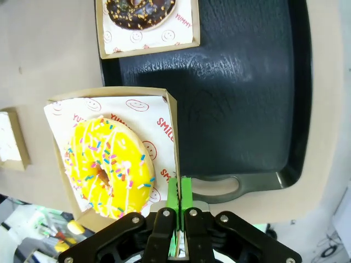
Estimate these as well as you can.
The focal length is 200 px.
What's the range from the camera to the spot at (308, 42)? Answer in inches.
About 7.8 in
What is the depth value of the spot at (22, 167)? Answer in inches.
About 14.8 in
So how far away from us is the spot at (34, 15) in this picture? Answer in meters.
About 0.256 m
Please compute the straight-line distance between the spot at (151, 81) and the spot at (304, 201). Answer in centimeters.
About 35.4 cm
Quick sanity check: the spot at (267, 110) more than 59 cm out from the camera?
No
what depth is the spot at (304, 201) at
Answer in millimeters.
About 316 mm
